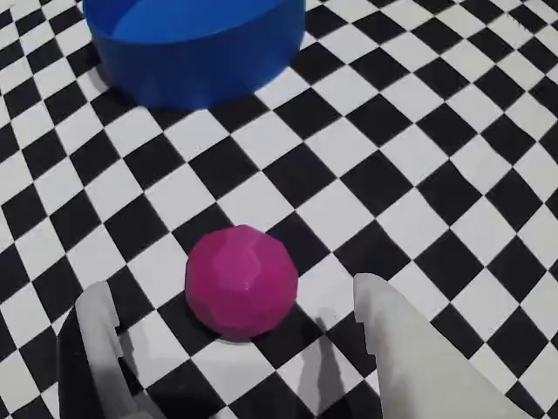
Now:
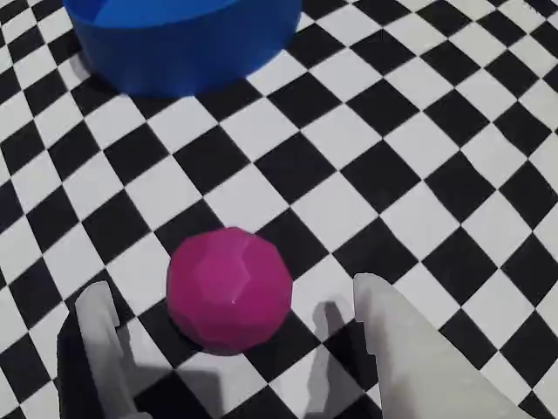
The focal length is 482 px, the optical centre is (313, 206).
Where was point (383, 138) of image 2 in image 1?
[379, 148]
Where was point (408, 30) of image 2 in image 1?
[403, 48]
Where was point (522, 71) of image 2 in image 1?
[509, 85]
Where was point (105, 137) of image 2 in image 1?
[124, 146]
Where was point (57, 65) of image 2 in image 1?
[77, 77]
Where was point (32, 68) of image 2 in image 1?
[52, 79]
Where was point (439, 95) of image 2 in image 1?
[431, 109]
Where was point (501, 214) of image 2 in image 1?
[487, 218]
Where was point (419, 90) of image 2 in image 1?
[412, 104]
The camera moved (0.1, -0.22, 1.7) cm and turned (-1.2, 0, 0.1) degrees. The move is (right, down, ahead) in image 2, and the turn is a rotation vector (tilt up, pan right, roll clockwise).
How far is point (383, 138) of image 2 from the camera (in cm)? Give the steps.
Match in image 1: (379, 148)
Lens distortion: small
Without the rotation = (379, 148) rotated by (1.2, 0, -0.1) degrees = (379, 138)
Shift in x = 379 - 383 = -4 px, too small to triangulate
Depth by eye ~ 16.3 cm
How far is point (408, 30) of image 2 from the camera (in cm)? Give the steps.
Match in image 1: (403, 48)
Lens distortion: too large to triangulate
Depth by eye ~ 18.6 cm
